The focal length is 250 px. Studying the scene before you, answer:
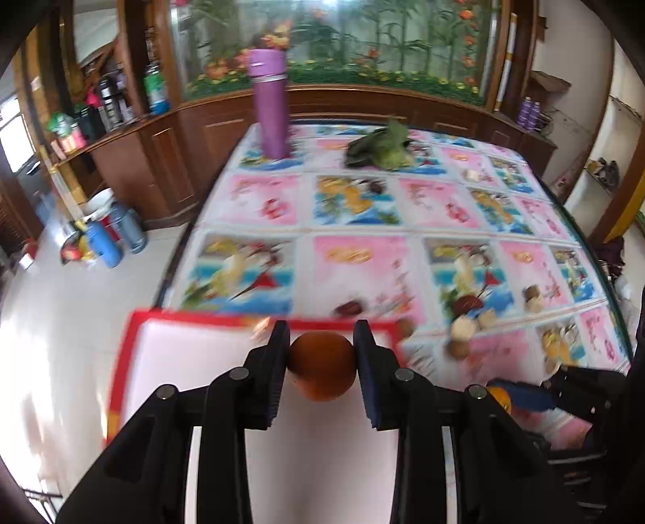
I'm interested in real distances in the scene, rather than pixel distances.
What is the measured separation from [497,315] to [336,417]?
0.733ft

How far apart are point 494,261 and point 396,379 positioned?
320 mm

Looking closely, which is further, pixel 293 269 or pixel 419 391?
pixel 293 269

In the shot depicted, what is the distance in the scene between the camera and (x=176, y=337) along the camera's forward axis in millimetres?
213

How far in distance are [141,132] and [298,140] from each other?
1031 mm

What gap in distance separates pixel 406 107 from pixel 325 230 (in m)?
1.159

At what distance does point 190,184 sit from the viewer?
4.333 ft

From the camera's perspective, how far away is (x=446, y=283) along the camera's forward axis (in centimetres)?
27.3

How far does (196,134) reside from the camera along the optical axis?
1.097m

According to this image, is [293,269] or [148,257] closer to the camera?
[293,269]

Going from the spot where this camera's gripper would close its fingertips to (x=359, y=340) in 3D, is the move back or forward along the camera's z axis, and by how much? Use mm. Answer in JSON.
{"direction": "back", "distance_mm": 31}

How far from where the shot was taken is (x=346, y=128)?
0.532m

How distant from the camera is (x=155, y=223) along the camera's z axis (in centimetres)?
135.9

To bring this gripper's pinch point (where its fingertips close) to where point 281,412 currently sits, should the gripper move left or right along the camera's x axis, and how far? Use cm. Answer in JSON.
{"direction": "left", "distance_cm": 3.2}

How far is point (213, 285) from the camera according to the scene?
0.261 metres

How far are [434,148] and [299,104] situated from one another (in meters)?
0.839

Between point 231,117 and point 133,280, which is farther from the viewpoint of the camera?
point 133,280

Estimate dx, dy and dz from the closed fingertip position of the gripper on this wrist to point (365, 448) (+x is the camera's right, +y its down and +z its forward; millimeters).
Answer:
(37, 113, 27)

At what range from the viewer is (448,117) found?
1.073 m

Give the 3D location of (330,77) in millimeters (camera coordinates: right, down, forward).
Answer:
(53, -943, 986)

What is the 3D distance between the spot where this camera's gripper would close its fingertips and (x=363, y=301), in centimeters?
13.7

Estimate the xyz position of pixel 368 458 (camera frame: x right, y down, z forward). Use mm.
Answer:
(39, 155, 152)

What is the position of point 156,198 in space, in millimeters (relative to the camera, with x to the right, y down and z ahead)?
(-986, -405, 1220)

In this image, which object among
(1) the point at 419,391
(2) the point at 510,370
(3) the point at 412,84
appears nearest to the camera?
(1) the point at 419,391

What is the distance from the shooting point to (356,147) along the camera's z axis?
1.225 ft

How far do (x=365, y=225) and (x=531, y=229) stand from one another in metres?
0.343

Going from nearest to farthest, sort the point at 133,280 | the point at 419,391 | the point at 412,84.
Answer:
the point at 419,391
the point at 412,84
the point at 133,280
